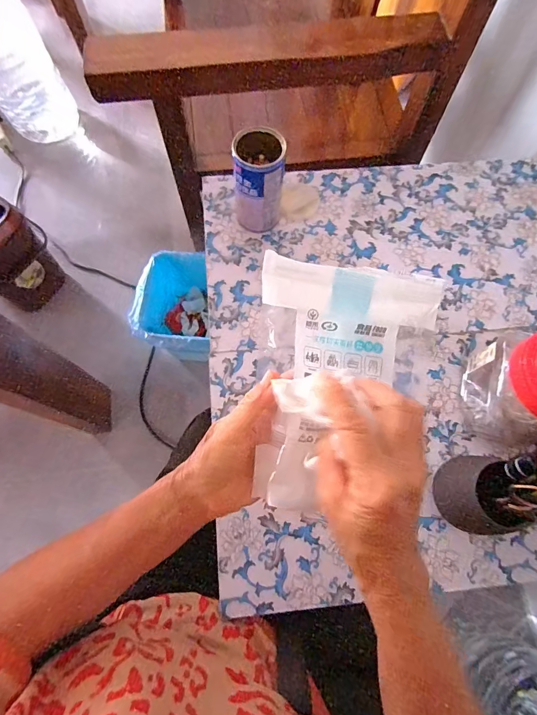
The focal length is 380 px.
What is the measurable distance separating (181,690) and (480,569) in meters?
0.33

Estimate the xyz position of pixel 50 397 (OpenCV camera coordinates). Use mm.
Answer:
(-540, 100, 932)

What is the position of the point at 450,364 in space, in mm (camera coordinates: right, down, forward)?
(236, 9, 487)

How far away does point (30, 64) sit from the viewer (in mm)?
1229

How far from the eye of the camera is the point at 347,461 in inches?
9.04

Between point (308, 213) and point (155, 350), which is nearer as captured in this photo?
point (308, 213)

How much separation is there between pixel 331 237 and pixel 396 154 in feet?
1.18

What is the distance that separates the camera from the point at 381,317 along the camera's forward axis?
31.6 cm

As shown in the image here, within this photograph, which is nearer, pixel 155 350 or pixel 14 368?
pixel 14 368

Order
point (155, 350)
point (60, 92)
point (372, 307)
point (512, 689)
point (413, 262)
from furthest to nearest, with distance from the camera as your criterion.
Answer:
point (60, 92) > point (155, 350) > point (512, 689) > point (413, 262) > point (372, 307)

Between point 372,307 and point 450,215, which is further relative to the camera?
point 450,215

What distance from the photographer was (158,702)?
24.9 cm

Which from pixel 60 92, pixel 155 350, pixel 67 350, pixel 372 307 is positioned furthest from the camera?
pixel 60 92

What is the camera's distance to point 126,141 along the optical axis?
4.881 feet

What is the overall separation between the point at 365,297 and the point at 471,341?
27.2 centimetres

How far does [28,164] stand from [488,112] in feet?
4.89

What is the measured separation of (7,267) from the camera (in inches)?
37.31

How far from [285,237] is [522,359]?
34.1 cm

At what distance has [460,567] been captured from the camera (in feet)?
1.36

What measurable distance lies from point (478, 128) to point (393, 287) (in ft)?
2.52

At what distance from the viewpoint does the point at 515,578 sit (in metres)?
0.41

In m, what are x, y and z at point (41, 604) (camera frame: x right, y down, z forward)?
(-0.159, 0.174, 0.264)

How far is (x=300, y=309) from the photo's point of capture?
0.993ft
